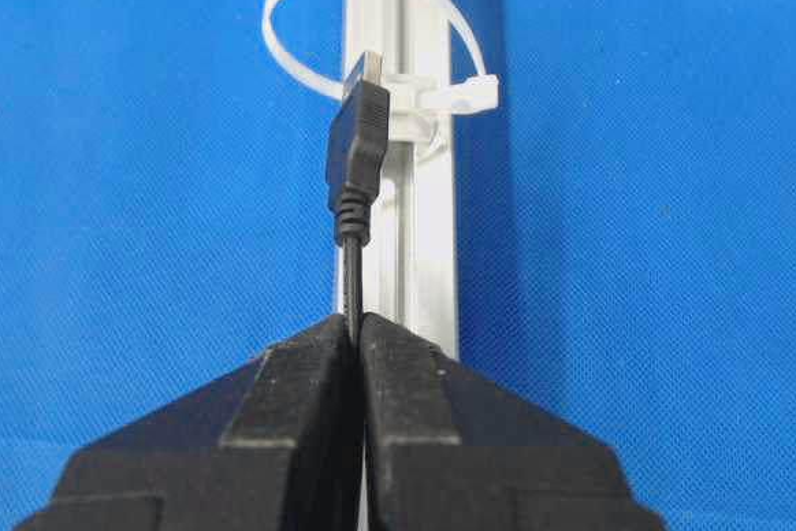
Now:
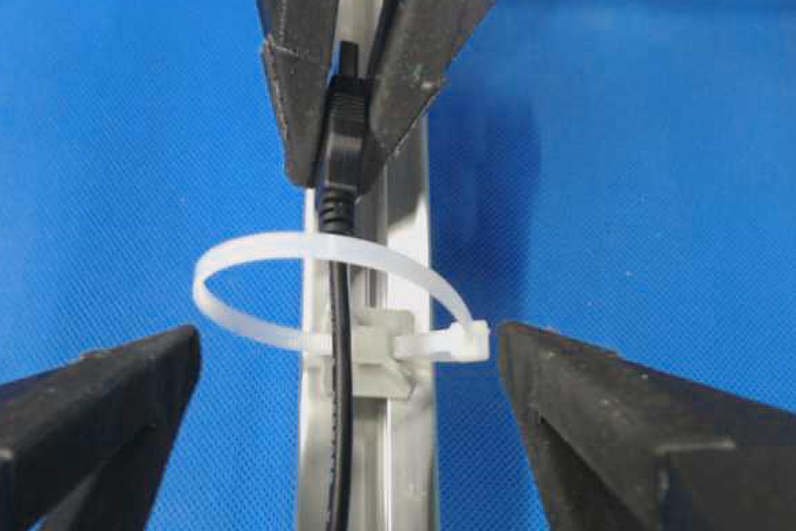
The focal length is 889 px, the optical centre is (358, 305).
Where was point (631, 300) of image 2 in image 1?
[620, 103]
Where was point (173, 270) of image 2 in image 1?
[231, 71]
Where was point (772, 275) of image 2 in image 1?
[742, 87]
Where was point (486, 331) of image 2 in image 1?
[496, 83]
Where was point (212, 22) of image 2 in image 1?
out of view
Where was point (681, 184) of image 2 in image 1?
[667, 13]
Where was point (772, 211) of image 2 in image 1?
[745, 37]
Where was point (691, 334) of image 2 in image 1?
[671, 130]
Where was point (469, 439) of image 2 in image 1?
[481, 205]
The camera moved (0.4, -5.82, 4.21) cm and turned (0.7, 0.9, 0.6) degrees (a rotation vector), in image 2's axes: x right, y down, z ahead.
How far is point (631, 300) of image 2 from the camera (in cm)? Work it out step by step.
Match in image 1: (620, 103)
Lens distortion: small
With the camera's turn undone = (620, 103) rotated by (-0.7, -0.9, -0.6) degrees = (602, 113)
Disparity in y = 113 − 300 = -187 px
Pixels from centre = 113 − 305 = -192 px
Depth = (focal length × move down − pixels from centre × move ahead) ÷ disparity = (889 × (-5.82) − (-192) × 4.21) ÷ (-187) = (-5173.98 − (-808.32)) ÷ (-187) = -4365.66 ÷ (-187) = 23.3 cm
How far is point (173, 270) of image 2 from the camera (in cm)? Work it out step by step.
Match in image 1: (231, 71)
Lens distortion: small
With the camera's turn undone = (231, 71) rotated by (-0.7, -0.9, -0.6) degrees = (215, 83)
Disparity in y = 83 − 270 = -187 px
Pixels from centre = 83 − 305 = -222 px
Depth = (focal length × move down − pixels from centre × move ahead) ÷ disparity = (889 × (-5.82) − (-222) × 4.21) ÷ (-187) = (-5173.98 − (-934.62)) ÷ (-187) = -4239.36 ÷ (-187) = 22.7 cm
